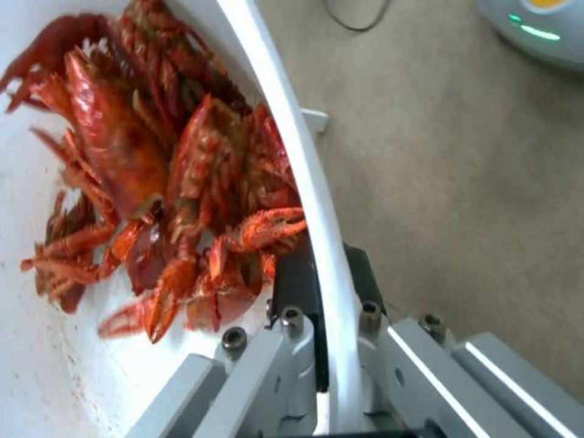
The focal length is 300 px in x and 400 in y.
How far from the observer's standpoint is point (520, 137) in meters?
0.691

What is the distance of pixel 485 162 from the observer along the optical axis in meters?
0.709

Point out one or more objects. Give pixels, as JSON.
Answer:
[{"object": "container", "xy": [317, 201]}]

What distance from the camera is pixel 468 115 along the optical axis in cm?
72.7

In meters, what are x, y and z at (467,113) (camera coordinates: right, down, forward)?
(0.439, -0.196, 0.728)

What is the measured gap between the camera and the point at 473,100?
2.365ft

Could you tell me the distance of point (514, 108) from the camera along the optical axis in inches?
27.35

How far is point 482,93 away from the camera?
71.5cm

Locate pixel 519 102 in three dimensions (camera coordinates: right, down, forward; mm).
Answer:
(543, -207, 692)

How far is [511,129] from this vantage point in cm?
69.8

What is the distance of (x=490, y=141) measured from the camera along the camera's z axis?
0.711m
